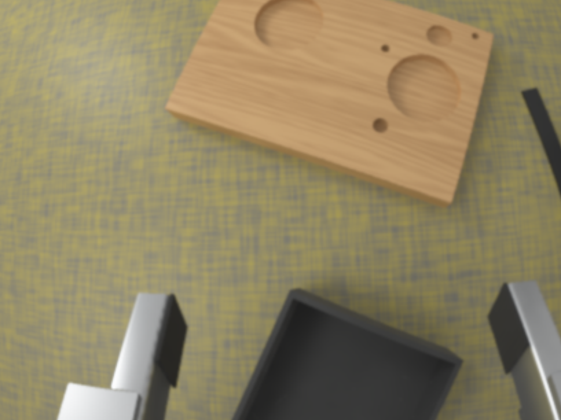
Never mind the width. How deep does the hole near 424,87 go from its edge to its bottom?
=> about 0.9 cm
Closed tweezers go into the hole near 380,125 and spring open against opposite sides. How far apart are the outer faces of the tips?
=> about 1.1 cm
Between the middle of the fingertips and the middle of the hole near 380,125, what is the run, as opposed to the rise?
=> about 11.5 cm
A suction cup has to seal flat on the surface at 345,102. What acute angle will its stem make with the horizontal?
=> about 90 degrees
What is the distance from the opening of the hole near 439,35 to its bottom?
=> about 0.6 cm
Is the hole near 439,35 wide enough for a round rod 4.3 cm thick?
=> no
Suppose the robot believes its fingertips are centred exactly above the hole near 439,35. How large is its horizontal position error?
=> about 20.0 cm
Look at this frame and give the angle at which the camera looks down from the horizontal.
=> about 77 degrees
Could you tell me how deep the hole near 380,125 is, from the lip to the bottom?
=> about 0.9 cm
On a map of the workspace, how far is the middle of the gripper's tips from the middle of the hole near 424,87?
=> about 15.3 cm
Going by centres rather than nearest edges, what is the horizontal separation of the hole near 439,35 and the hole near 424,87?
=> about 4.7 cm
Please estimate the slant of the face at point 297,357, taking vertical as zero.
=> about 90 degrees
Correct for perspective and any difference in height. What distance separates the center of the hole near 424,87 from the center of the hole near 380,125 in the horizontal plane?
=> about 4.4 cm
